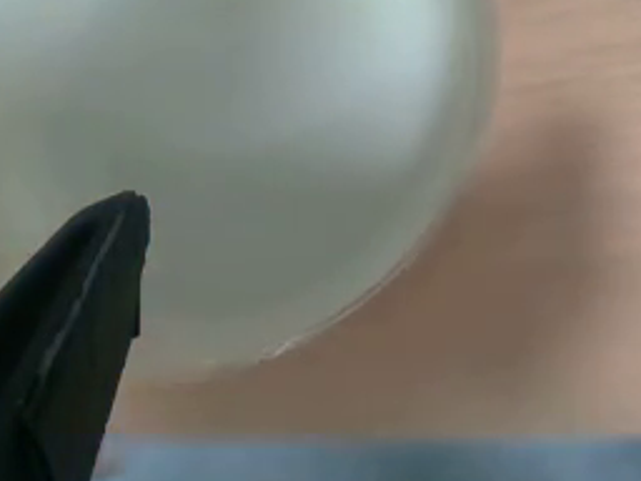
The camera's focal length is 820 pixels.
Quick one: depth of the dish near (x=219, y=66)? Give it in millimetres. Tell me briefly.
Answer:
255 mm from the camera.
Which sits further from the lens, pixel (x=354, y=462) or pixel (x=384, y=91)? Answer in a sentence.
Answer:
I'd go with pixel (x=384, y=91).
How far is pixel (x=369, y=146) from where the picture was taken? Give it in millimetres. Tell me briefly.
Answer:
Somewhere near 233 mm.
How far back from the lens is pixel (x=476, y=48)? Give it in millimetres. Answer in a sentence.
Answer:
It's 231 mm away.
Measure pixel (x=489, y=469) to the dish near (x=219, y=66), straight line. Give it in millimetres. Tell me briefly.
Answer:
Around 143 mm.
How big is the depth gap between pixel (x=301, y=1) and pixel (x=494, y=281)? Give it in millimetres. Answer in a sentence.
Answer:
Pixel (x=301, y=1) is 43 mm farther back.
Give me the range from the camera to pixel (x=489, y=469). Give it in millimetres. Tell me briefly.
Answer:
Looks like 197 mm.
